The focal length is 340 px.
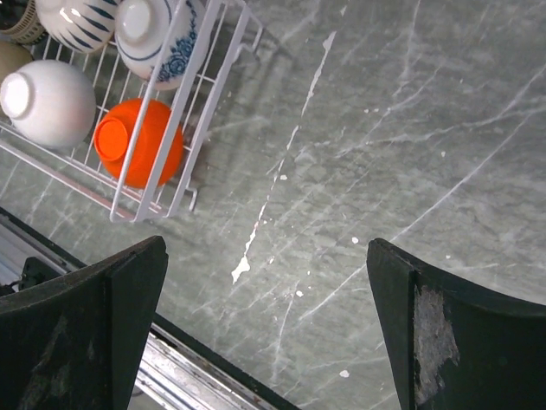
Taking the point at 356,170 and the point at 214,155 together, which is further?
the point at 214,155

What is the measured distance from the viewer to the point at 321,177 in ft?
1.305

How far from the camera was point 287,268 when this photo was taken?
418 mm

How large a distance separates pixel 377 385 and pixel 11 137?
681 millimetres

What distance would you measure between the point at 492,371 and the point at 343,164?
1.095 feet

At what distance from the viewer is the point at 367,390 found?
39.1cm

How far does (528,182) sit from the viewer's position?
0.325m

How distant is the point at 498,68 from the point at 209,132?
13.04 inches

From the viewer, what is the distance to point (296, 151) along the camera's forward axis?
40.7 centimetres

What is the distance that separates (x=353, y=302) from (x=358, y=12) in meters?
0.328

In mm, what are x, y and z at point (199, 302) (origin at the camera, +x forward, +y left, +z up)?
(467, 100, -134)

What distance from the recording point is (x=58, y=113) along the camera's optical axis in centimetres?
42.2

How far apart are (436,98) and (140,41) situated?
1.042 feet

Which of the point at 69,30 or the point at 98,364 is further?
the point at 69,30

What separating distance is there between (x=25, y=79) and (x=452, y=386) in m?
0.511

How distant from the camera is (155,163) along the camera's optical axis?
1.143 ft

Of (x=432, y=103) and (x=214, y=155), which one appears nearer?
(x=432, y=103)

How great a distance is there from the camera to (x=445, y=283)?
0.092 m

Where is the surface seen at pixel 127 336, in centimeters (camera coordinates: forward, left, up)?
(11.0, 4.7, -4.2)

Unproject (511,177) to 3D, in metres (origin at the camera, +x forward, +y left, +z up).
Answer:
(0.330, -0.237, 0.028)

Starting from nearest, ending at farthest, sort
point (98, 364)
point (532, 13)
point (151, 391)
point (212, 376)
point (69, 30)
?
point (98, 364) < point (532, 13) < point (69, 30) < point (212, 376) < point (151, 391)

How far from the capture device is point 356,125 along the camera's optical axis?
381 mm

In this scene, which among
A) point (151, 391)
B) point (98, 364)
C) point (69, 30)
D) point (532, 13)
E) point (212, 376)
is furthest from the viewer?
point (151, 391)
